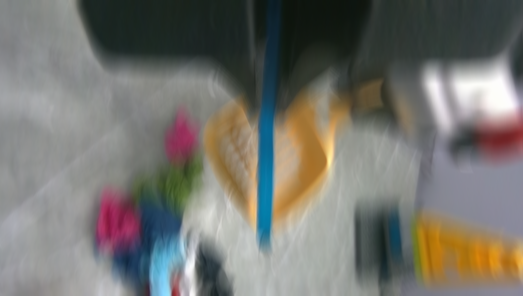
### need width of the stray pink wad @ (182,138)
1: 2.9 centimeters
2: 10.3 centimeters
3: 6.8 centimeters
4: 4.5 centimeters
1: 2.9 centimeters

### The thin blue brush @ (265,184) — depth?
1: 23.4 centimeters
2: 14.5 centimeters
2: 14.5 centimeters

